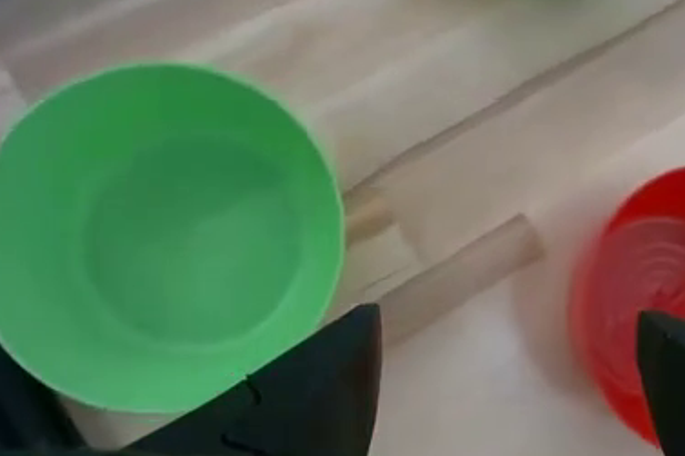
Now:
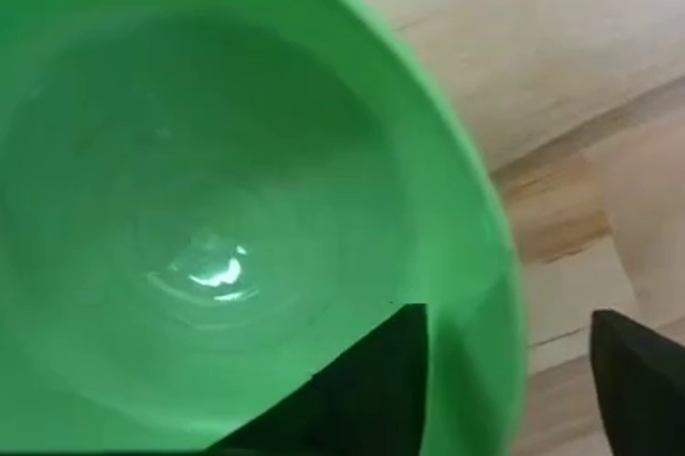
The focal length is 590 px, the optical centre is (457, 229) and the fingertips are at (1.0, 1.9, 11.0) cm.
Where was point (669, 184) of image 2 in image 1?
[418, 195]
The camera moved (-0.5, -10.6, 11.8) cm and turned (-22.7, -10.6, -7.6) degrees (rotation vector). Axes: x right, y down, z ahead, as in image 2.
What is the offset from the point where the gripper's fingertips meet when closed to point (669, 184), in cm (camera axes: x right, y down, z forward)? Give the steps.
In image 1: (418, 195)
Lens distortion: small
Without the rotation = (418, 195) rotated by (22.7, 10.6, 7.6) degrees = (553, -58)
Disparity in y = -58 − 184 = -242 px
Pixels from centre = -58 − 229 = -287 px
Depth = (focal length × move down − pixels from centre × move ahead) / disparity = (590 × (-10.6) − (-287) × 11.8) / (-242) = (-6254 − (-3386.6)) / (-242) = -2867.4 / (-242) = 11.8 cm
Right of the camera = (x − centre x) × depth / focal length = (669 − 457) × 11.8 / 590 = 4.2 cm
Down from the camera = (y − centre y) × depth / focal length = (184 − 229) × 11.8 / 590 = -0.9 cm
Offset = (right, down, depth) − fingertips = (4.2, -0.9, 11.8) − (1.0, 1.9, 11.0) = (3.2, -2.8, 0.8) cm
Between the fingers? no
